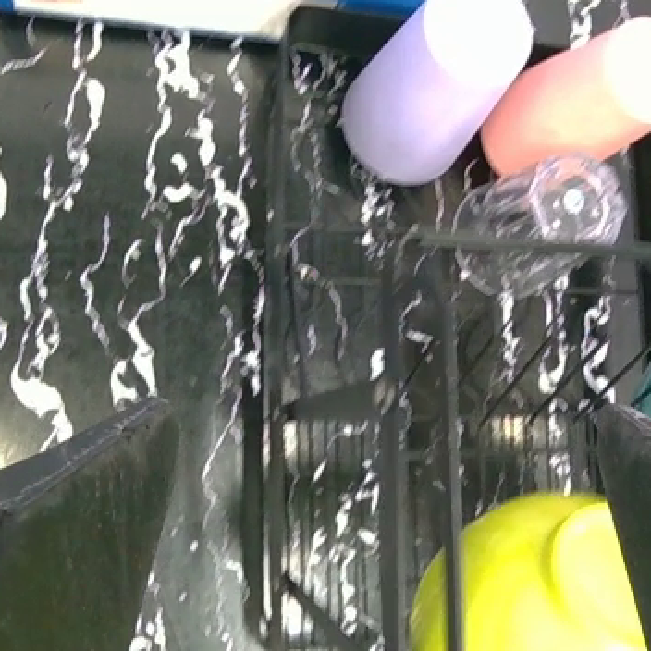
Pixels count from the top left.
Give me the range from the camera to the bowl at (546, 631).
about 8.4 inches
In this picture, the bowl at (546, 631) is left of the gripper or right?
right
